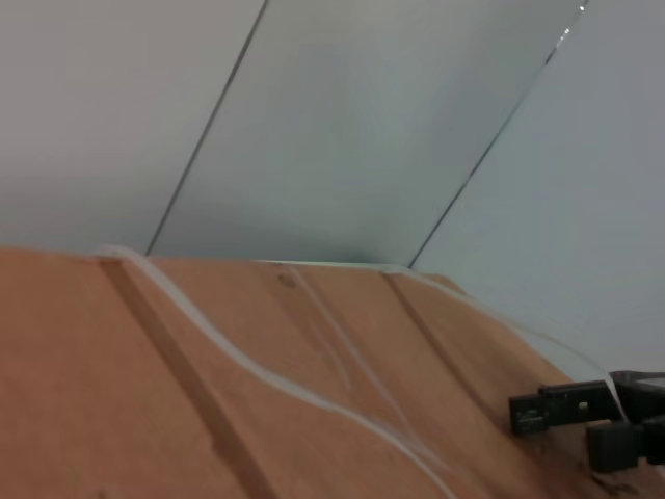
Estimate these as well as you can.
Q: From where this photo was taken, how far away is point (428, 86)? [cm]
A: It's 76.1 centimeters away.
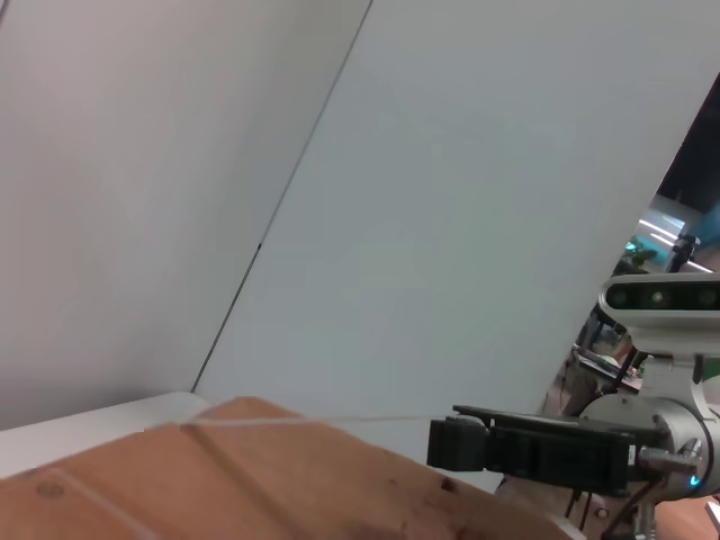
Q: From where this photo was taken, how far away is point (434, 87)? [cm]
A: It's 80.9 centimeters away.
